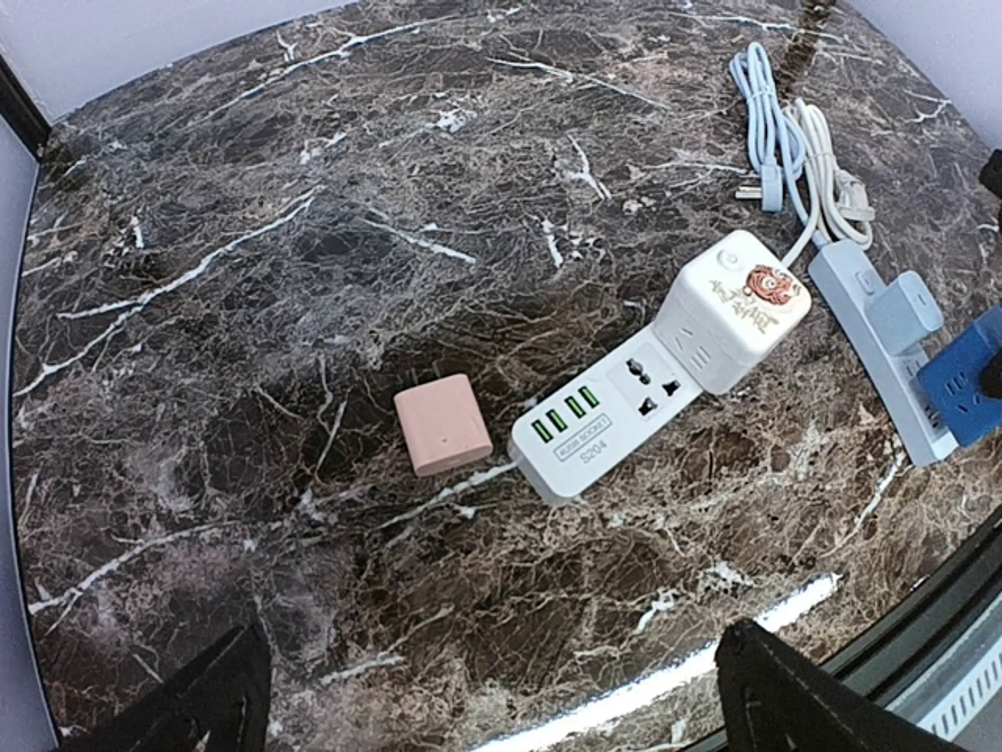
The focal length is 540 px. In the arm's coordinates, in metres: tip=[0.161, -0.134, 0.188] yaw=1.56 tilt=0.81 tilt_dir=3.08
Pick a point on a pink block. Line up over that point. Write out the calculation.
Pink block: at (446, 437)
Where the gripper would land: (481, 617)
Offset right in the image ~ -0.018 m
Offset up in the image ~ 0.091 m
Image right, in the arm's axes = (cos(yaw), sin(yaw)) = (cos(1.56), sin(1.56)) = (0.011, 1.000)
Image up, in the arm's axes = (-sin(yaw), cos(yaw)) = (-1.000, 0.011)
Move = offset right * image right + offset up * image up = -0.018 * (0.011, 1.000) + 0.091 * (-1.000, 0.011) = (-0.091, -0.017) m
Target = tip + move = (0.161, -0.134) + (-0.091, -0.017) = (0.070, -0.151) m
Distance to move = sqrt((-0.091)**2 + (-0.017)**2) = 0.093 m
Lined up already (within 0.02 m)? 0.093 >= 0.02, so no
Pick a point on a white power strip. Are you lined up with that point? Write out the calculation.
White power strip: at (592, 422)
Where the gripper would land: (481, 617)
Offset right in the image ~ 0.057 m
Offset up in the image ~ 0.098 m
Image right, in the arm's axes = (cos(yaw), sin(yaw)) = (cos(1.56), sin(1.56)) = (0.011, 1.000)
Image up, in the arm's axes = (-sin(yaw), cos(yaw)) = (-1.000, 0.011)
Move = offset right * image right + offset up * image up = 0.057 * (0.011, 1.000) + 0.098 * (-1.000, 0.011) = (-0.097, 0.058) m
Target = tip + move = (0.161, -0.134) + (-0.097, 0.058) = (0.064, -0.076) m
Distance to move = sqrt((-0.097)**2 + 0.058**2) = 0.113 m
Lined up (within 0.02 m)? 0.113 >= 0.02, so no
